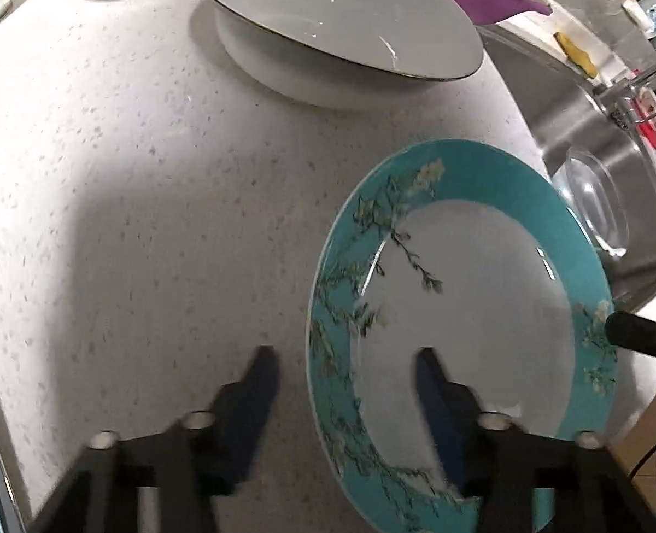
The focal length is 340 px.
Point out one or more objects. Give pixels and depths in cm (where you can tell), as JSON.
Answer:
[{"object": "glass bowl", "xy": [597, 199]}, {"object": "white speckled counter", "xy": [136, 166], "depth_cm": 12.0}, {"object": "large white bowl", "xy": [339, 18], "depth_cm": 18.4}]

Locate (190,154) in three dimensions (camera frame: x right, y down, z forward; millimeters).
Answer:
(-59, -47, 128)

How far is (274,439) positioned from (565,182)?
29.29 inches

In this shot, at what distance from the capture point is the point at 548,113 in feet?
1.80

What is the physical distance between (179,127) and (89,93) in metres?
0.06

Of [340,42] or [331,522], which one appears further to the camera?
[340,42]

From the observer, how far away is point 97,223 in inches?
4.25

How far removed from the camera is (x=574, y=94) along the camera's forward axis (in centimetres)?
47.4

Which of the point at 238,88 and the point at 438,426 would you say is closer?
the point at 438,426

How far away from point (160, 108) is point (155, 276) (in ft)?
0.26

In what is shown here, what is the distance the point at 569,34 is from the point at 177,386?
775mm

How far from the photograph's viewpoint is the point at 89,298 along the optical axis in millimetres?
100

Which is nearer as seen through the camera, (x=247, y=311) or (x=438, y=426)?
(x=438, y=426)

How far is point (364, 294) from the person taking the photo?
0.13 m

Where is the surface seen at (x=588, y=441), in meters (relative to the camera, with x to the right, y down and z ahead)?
(0.065, 0.044, 0.056)

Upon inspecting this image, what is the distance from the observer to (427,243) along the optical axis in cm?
14.9

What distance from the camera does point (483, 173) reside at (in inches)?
6.19

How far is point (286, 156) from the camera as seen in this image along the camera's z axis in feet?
0.47
